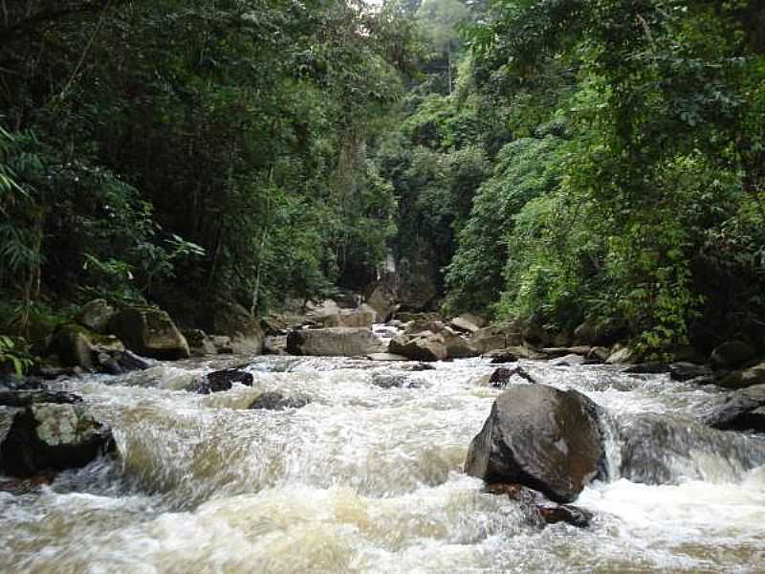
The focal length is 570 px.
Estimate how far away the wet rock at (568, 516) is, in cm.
370.1
